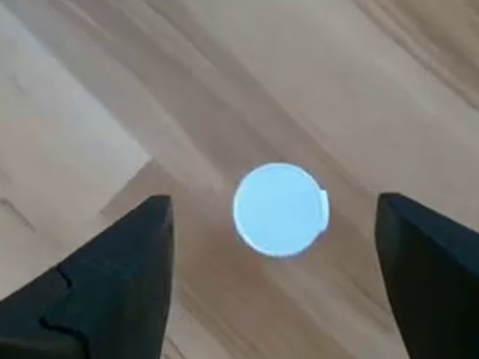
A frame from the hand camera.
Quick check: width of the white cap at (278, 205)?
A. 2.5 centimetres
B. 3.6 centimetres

A.

